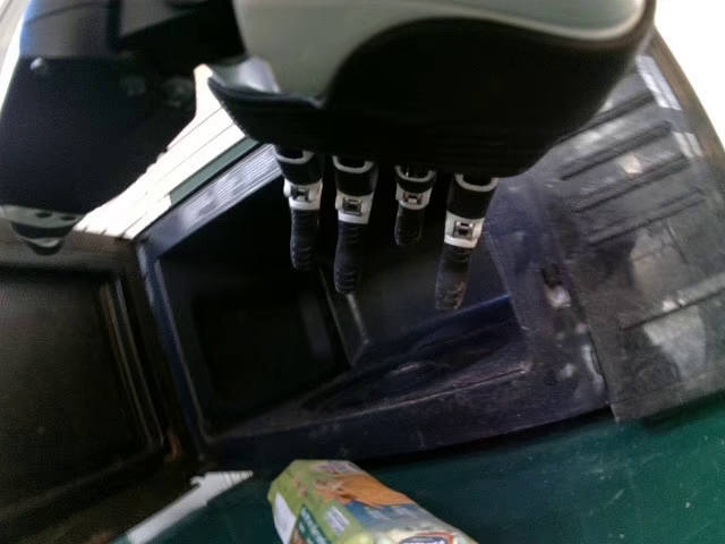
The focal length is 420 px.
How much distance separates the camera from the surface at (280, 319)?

51.0 cm.

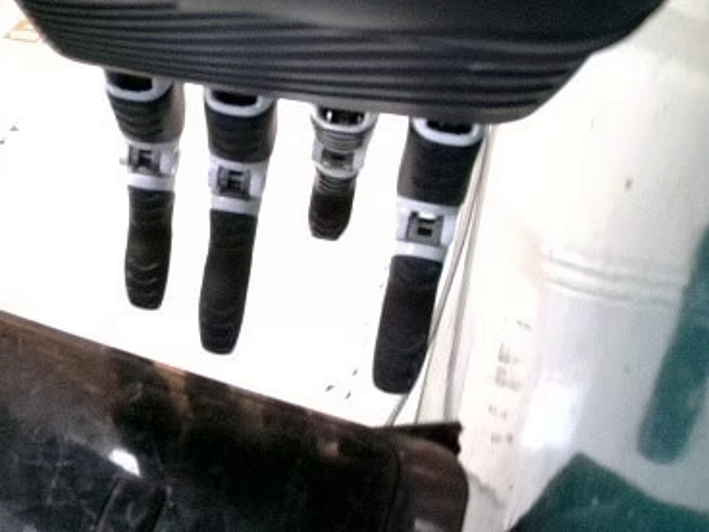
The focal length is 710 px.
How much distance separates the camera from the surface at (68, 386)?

11.7 cm.

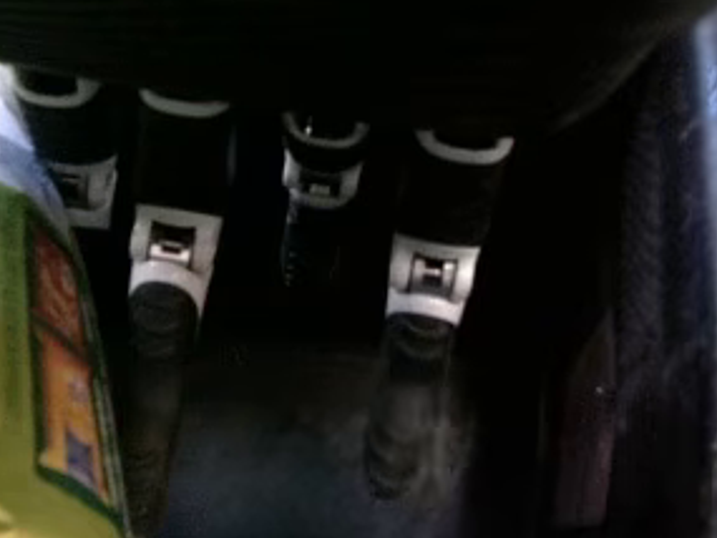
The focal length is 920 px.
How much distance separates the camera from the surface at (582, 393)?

24.6 cm.

